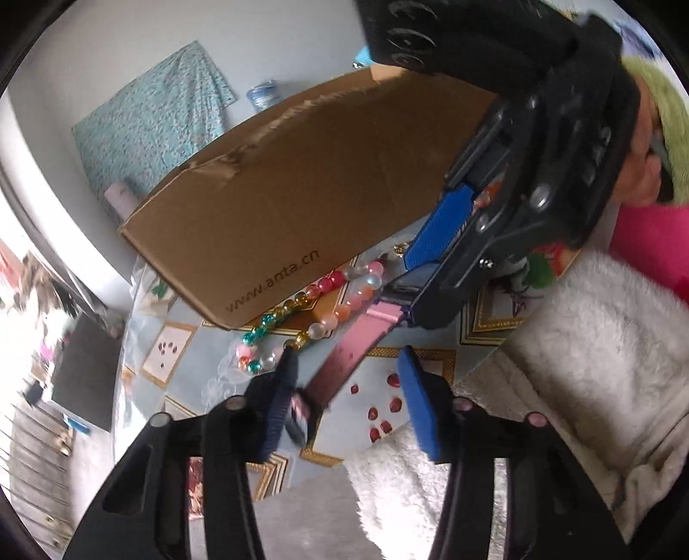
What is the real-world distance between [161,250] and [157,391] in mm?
127

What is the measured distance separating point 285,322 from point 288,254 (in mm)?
54

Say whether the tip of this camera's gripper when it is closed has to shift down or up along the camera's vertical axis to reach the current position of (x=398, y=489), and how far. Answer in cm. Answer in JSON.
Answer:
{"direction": "down", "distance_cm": 7.1}

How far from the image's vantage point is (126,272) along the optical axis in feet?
4.57

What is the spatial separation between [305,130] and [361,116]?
43mm

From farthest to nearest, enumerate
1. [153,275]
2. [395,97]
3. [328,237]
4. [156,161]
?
[156,161] → [153,275] → [328,237] → [395,97]

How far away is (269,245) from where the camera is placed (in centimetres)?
19.3

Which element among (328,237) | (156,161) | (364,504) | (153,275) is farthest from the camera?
(156,161)

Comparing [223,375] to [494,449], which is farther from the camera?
[223,375]

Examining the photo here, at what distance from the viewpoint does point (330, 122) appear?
0.15 meters

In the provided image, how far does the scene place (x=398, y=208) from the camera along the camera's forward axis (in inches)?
8.52

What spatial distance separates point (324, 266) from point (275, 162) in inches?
3.70

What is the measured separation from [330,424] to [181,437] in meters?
0.08

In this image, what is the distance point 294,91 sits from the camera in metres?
1.77

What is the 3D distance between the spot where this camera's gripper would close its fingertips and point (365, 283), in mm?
66

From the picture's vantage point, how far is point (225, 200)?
158mm

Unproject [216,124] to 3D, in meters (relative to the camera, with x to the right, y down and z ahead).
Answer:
(-1.023, -1.323, 1.627)

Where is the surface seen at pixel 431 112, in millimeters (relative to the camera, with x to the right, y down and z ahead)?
(67, -139, 166)

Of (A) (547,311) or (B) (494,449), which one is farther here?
(A) (547,311)

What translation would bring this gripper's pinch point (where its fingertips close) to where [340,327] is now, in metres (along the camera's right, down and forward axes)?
(-0.003, -0.012, 0.035)

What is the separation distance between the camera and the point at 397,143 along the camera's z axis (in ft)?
0.60

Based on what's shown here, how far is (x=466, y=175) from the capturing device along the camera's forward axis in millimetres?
146

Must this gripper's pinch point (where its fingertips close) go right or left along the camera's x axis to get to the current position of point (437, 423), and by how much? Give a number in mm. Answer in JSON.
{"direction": "right", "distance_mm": 29}

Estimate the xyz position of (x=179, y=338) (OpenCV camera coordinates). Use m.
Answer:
(-0.158, 0.046, 0.215)

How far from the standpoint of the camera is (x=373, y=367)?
13.8 centimetres

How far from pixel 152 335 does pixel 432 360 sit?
288 millimetres

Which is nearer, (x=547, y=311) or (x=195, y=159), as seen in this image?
(x=547, y=311)
